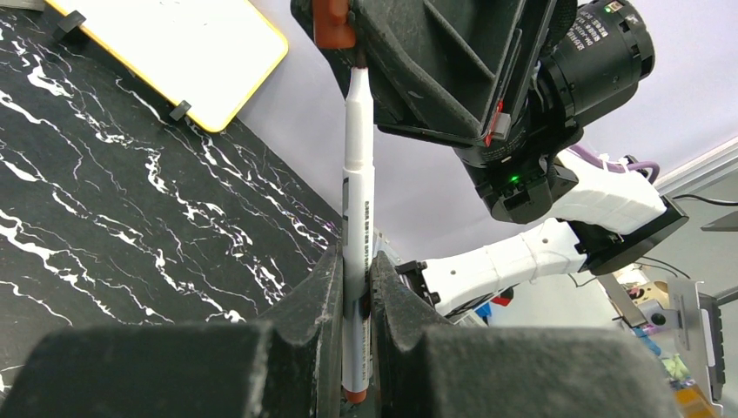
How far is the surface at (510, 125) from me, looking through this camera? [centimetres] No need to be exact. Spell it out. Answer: sixteen centimetres
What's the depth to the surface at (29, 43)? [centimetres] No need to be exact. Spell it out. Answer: forty-one centimetres
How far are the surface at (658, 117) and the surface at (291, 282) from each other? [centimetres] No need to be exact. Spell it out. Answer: sixty-four centimetres
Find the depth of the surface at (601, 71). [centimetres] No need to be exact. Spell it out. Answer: twenty-one centimetres
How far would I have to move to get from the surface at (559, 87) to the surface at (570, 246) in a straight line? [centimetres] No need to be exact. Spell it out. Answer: thirty centimetres
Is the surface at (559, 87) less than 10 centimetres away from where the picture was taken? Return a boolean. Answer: false
